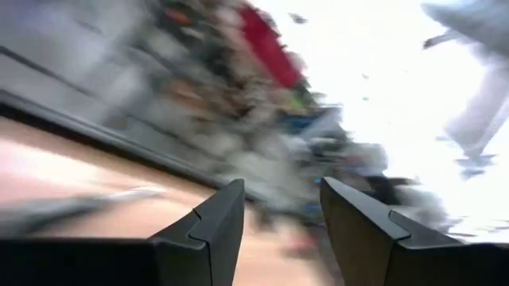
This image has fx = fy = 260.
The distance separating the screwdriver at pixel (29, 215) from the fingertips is 22.7 cm.
